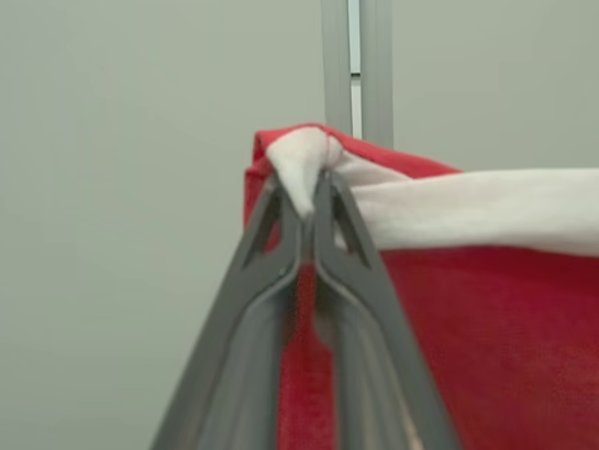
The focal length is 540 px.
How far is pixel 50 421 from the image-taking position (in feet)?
2.14

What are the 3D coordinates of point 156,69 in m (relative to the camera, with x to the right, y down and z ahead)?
(-0.161, -0.175, 0.587)

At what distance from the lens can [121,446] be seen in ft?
2.20

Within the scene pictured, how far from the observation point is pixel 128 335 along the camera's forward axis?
64.5 cm

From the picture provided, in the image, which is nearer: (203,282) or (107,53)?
(107,53)

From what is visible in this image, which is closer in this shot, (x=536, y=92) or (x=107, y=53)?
(x=107, y=53)

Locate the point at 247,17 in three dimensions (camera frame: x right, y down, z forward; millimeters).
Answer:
(-58, -236, 588)

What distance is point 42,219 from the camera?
1.983 ft

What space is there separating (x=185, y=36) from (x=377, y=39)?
223 mm

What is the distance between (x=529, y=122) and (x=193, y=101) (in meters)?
0.40

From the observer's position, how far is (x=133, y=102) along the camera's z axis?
591 mm

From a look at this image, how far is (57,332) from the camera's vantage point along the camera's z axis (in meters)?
0.63

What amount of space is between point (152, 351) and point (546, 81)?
57.3 centimetres

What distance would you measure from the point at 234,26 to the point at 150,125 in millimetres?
148

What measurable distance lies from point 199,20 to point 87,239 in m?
0.28

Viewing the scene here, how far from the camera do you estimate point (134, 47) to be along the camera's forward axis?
0.58 m

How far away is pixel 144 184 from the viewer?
0.61 metres

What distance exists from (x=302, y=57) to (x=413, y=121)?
153 millimetres

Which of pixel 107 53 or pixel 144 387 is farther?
pixel 144 387

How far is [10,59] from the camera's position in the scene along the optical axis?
0.56 metres

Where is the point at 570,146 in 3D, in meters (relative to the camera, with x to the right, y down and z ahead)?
(0.334, -0.096, 0.660)
